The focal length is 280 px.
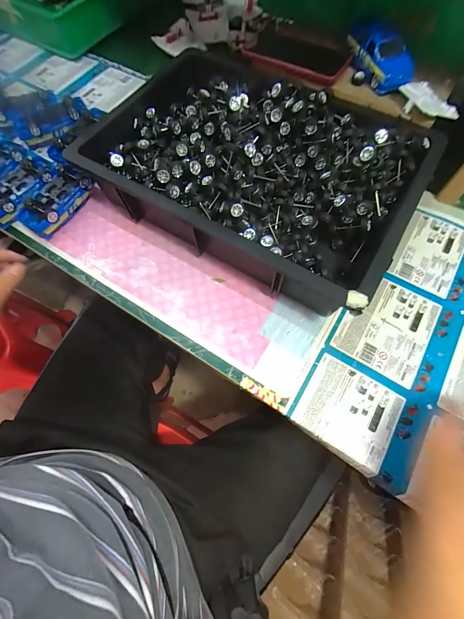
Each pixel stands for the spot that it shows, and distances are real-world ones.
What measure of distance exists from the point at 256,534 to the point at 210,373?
696mm

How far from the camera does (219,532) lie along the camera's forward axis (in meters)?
0.35

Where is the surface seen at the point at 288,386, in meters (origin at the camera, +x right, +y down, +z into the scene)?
(0.071, 0.097, 0.349)

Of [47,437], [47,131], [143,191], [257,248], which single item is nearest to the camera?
[257,248]

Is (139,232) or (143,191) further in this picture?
(139,232)

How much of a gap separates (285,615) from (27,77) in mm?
1311

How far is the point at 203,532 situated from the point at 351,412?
237mm

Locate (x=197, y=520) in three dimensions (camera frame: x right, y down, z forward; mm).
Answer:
(-44, 270, 354)

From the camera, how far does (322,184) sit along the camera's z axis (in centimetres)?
42.4

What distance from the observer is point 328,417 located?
0.34 m

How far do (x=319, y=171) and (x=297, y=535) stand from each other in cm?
52.7

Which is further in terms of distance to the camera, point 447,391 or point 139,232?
point 139,232

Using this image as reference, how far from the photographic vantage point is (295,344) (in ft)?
1.22

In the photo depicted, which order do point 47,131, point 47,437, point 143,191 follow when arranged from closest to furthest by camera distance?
point 143,191 → point 47,437 → point 47,131

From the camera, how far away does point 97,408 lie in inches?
18.63

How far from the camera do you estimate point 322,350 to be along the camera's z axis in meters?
0.37

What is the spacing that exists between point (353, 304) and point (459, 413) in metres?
0.20

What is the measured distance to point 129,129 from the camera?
452 millimetres

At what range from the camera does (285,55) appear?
52.7cm

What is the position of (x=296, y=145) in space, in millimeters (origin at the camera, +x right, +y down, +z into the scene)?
(94, -240, 405)

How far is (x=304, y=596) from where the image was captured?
54.6 cm

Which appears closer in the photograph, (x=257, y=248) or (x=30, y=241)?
(x=257, y=248)

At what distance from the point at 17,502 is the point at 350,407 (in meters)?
0.36
